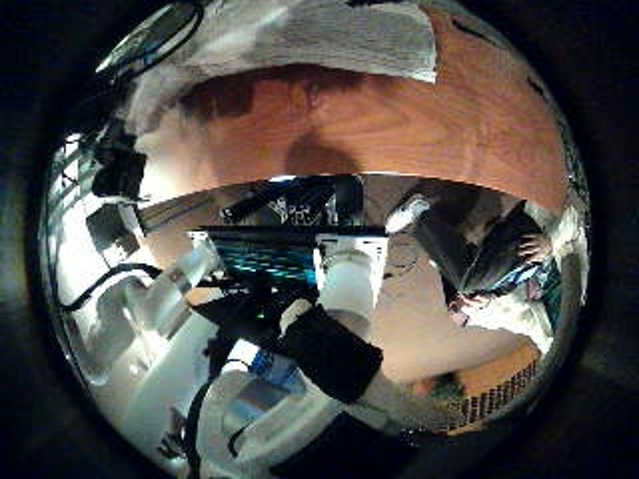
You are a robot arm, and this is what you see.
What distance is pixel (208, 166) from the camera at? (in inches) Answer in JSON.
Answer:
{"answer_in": 8.8}
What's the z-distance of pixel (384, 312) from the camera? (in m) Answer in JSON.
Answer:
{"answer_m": 1.352}
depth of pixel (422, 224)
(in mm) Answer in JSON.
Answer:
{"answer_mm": 642}
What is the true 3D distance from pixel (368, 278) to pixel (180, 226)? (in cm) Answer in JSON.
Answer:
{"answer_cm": 254.7}
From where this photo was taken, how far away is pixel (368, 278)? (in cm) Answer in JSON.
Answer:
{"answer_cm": 25.5}
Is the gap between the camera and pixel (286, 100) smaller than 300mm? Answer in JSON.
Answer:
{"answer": true}
